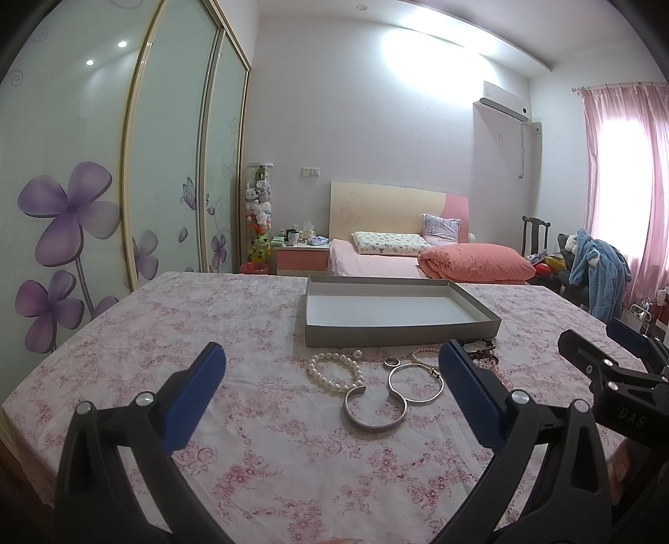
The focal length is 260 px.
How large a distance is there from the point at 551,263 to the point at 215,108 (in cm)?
317.0

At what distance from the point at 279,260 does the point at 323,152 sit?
109.9 cm

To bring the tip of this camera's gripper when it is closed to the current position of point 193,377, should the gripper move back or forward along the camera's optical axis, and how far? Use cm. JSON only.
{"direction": "back", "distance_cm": 5.1}

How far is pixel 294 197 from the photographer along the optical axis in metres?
2.369

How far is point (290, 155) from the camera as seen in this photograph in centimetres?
224.4

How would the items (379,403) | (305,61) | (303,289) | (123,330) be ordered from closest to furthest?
(379,403) → (123,330) → (303,289) → (305,61)

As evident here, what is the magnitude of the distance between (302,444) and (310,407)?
0.159 feet

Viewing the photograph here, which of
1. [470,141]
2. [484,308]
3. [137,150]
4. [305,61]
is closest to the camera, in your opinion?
[484,308]

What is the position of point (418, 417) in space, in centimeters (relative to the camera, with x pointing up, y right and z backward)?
(-15.0, 8.8, -22.7)

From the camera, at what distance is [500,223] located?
258.2 cm

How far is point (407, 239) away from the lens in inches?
89.17

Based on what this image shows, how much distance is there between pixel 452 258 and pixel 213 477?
147.9 centimetres

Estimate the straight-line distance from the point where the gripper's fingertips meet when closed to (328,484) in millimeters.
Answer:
136

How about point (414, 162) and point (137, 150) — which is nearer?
point (137, 150)

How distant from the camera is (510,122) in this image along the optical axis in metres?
2.211

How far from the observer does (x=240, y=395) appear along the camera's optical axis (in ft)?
0.797

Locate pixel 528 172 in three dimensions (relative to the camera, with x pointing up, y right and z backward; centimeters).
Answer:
(129.5, 251.6, -241.4)

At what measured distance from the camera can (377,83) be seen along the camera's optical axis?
205.8cm

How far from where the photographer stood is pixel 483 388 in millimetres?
72

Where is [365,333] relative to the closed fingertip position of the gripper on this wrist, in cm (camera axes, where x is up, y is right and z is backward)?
(-4.8, 4.4, -21.4)

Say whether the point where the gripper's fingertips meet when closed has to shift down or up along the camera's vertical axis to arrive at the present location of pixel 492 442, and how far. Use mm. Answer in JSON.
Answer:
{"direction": "down", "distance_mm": 19}

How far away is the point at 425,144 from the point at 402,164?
0.344 m

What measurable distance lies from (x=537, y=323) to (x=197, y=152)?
1832 millimetres

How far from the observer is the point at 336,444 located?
195 millimetres

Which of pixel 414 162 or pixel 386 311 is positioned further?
pixel 414 162

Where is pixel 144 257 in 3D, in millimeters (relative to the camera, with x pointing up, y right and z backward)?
(70, -853, -926)

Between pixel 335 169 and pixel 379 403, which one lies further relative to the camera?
pixel 335 169
